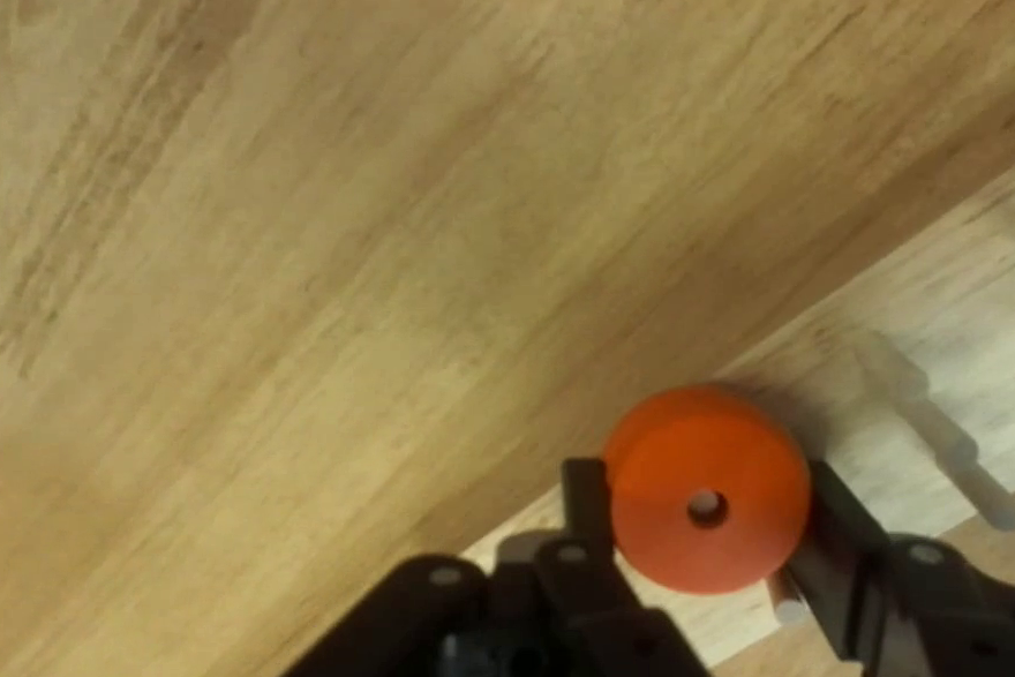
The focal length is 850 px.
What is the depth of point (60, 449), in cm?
20.3
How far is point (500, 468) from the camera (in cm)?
18.9
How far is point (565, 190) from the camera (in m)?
0.17
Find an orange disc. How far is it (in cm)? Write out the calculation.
Pixel: (705, 465)
Opposite edges: (612, 502), (809, 476)
Size in pixels = √((809 − 612)² + (502 − 476)²) = 199 px
Physical size ≈ 3.5 cm
Depth = focal length × physical size ÷ size in pixels = 850 × 3.5 ÷ 199 = 14.9 cm
